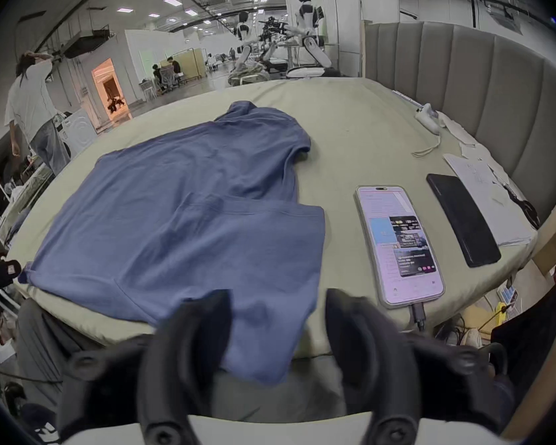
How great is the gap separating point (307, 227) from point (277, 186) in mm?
80

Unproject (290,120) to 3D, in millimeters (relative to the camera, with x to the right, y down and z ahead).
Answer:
(28, -222, 375)

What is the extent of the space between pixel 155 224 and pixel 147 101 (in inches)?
278.93

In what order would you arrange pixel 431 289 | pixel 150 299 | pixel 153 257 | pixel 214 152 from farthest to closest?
pixel 214 152
pixel 153 257
pixel 150 299
pixel 431 289

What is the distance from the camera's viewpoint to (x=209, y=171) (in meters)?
0.290

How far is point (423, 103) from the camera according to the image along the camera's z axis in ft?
1.539

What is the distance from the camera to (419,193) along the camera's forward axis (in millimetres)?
218

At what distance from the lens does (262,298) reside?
0.152m

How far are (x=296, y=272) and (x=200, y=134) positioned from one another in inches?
15.69

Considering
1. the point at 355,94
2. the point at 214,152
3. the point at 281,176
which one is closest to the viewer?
the point at 281,176

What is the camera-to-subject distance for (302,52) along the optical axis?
3.208m

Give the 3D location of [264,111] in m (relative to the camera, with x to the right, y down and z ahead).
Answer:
(-0.033, -0.271, 0.410)

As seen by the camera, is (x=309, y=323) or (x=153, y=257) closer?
(x=309, y=323)

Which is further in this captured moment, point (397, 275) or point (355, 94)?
point (355, 94)

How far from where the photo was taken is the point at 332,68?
1.886m

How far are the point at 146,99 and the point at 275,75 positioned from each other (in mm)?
4500

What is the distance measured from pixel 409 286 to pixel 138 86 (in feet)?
24.980

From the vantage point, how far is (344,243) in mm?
186

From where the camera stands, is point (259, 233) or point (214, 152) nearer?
point (259, 233)

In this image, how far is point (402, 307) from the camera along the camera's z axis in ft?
0.435

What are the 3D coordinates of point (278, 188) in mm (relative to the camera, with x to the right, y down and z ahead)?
(1, -45, 247)

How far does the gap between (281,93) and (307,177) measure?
0.509 m

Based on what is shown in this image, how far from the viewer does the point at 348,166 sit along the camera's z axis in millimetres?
267
